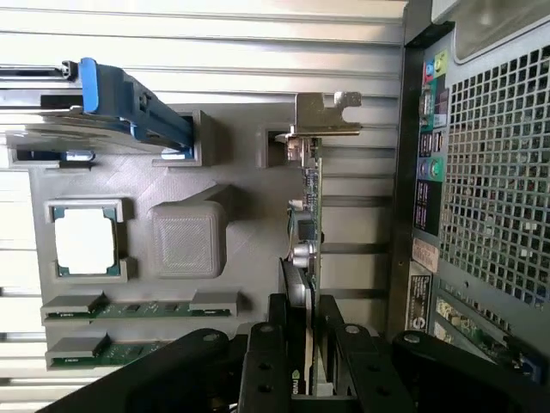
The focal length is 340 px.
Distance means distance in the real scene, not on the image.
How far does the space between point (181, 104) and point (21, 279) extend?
7.74 inches

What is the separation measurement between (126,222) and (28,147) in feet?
0.27

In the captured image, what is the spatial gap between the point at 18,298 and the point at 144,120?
0.792 ft

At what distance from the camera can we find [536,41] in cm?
14.4

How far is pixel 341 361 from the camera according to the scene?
0.10 metres

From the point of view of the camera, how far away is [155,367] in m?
0.09

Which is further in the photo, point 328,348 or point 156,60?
point 156,60

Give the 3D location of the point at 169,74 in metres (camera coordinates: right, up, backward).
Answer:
(-0.081, 0.105, -0.261)

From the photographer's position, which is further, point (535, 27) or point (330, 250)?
point (330, 250)

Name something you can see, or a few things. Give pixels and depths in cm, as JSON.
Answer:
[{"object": "gpu", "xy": [306, 233], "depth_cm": 15.4}]

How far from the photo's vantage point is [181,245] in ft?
0.42

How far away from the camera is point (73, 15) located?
0.25 meters

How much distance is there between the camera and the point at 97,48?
25.6 cm

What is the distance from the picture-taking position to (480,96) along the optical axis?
7.15 inches

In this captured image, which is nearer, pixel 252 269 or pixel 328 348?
pixel 328 348

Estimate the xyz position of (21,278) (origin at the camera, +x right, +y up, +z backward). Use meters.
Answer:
(-0.209, -0.056, -0.277)

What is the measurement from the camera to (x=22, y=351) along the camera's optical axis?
28.5 cm

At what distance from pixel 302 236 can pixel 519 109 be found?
0.12 m
